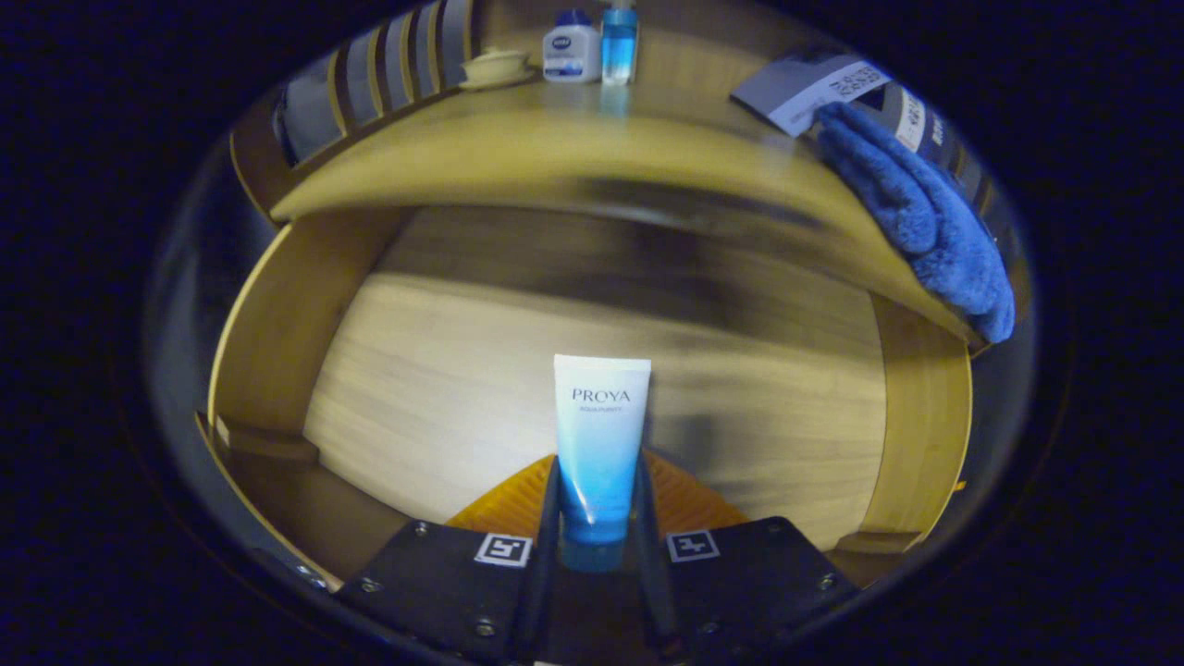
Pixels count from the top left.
**Question:** For my lab report, what is the width of the white-to-blue squeeze tube? Tell me briefly.
**Answer:** Somewhere near 3.6 cm.

**Question:** Need to know the nearer one: the white-to-blue squeeze tube or the pulled-open wooden drawer. Tell me briefly.
**Answer:** That's the white-to-blue squeeze tube.

